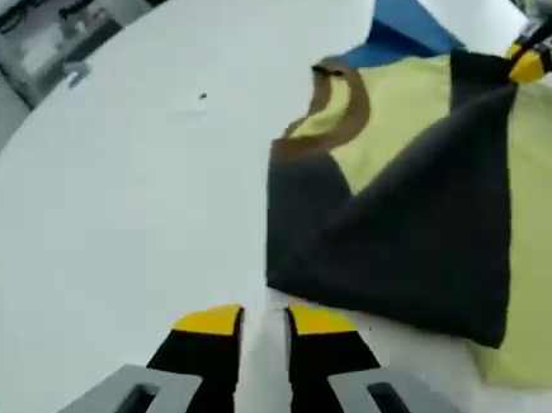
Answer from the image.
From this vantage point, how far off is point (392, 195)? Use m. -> Its depth is about 0.139 m.
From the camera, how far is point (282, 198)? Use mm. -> Close to 152 mm.
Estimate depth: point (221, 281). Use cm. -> 14.9 cm or so.
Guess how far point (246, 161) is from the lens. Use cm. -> Somewhere near 17.4 cm.
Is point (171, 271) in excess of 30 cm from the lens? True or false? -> false
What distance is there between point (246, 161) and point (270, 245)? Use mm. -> Around 61 mm, point to point.
